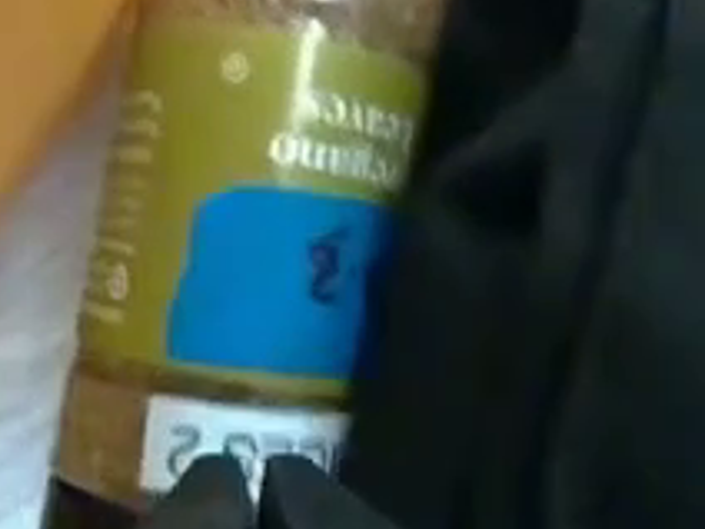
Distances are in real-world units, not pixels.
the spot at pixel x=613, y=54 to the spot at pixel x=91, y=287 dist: 3 inches.
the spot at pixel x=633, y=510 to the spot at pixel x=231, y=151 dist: 3 inches.
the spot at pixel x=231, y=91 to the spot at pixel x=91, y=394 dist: 2 inches.
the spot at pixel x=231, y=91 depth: 6 inches.
